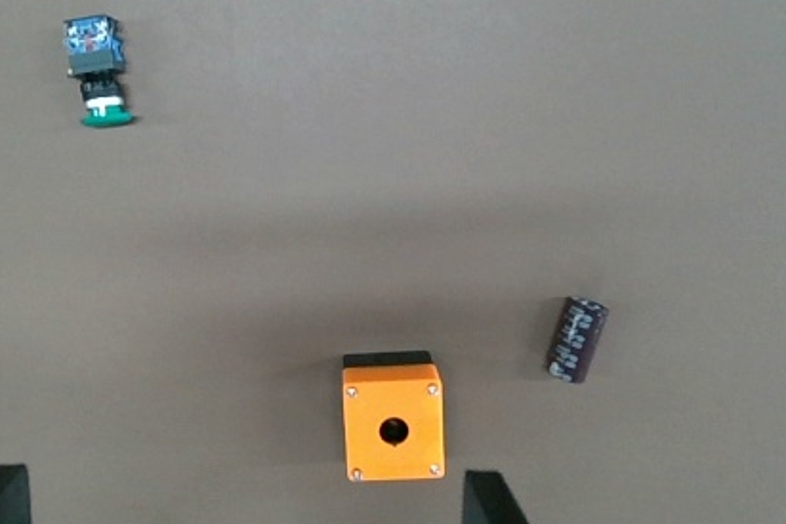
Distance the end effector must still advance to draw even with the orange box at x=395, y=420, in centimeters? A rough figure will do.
39 centimeters.

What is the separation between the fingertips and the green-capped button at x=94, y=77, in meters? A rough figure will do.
0.45 meters.

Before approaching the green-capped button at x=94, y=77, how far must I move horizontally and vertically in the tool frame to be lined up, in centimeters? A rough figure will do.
Left by 14 centimeters and up by 12 centimeters.

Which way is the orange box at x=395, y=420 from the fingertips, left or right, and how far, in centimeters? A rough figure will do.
Right by 9 centimeters.

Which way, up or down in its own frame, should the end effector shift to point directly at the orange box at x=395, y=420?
Down.

